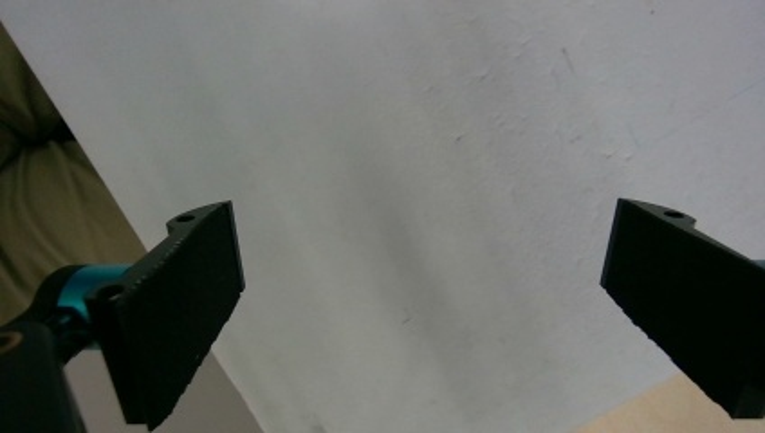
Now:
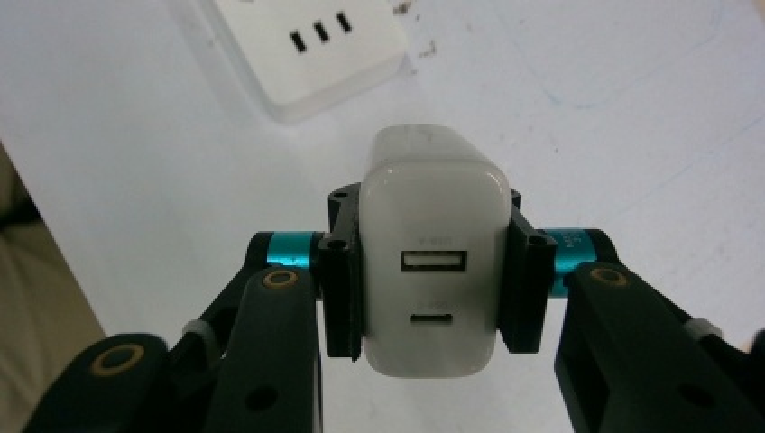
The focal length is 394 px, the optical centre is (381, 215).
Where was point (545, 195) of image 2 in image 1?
[632, 74]
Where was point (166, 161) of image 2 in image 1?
[170, 54]
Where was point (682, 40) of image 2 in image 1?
out of view
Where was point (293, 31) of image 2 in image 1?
out of view
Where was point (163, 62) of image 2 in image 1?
out of view
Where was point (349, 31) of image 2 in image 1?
out of view
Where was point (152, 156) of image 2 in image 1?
[154, 48]
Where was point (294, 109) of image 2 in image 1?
out of view
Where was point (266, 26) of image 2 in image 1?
out of view
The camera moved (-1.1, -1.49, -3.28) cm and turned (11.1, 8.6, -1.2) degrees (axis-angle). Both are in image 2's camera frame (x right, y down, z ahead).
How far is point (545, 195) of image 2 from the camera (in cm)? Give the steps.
Match in image 1: (632, 74)
Lens distortion: small
Corrected for the turn = (632, 74) rotated by (-11.1, -8.6, 1.2) degrees = (548, 167)
Shift in y = 167 − 195 = -28 px
Pixels from centre = 167 − 215 = -48 px
Depth = (focal length × move down − pixels from centre × move ahead) ÷ shift = (394 × (-1.49) − (-48) × (-3.28)) ÷ (-28) = (-587.06 − 157.44) ÷ (-28) = -744.5 ÷ (-28) = 26.6 cm
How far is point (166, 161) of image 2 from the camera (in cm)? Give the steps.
Match in image 1: (170, 54)
Lens distortion: small
Corrected for the turn = (170, 54) rotated by (-11.1, -8.6, 1.2) degrees = (106, 122)
Shift in x = 106 − 166 = -60 px
Pixels from centre = 106 − 381 = -275 px
Depth = (focal length × move right − pixels from centre × move ahead) ÷ shift = (394 × (-1.1) − (-275) × (-3.28)) ÷ (-60) = (-433.4 − 902) ÷ (-60) = -1335.4 ÷ (-60) = 22.3 cm
